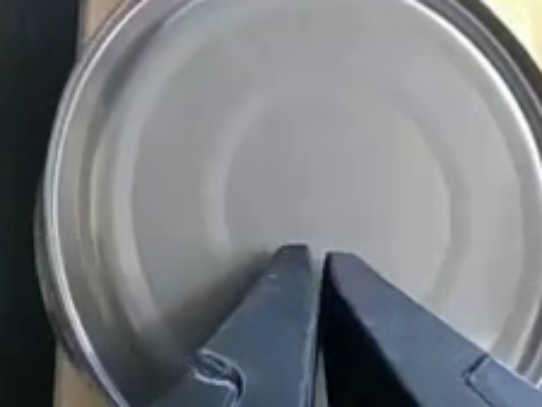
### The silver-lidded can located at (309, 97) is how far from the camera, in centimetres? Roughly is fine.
11 cm.

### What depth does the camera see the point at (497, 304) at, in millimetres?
116 mm.

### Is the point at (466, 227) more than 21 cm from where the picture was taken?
No.

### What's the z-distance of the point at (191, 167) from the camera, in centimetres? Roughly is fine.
11 cm.

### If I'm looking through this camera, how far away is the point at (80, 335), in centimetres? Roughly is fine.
10 cm.

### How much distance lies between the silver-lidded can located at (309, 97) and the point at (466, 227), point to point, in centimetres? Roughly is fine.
3 cm.

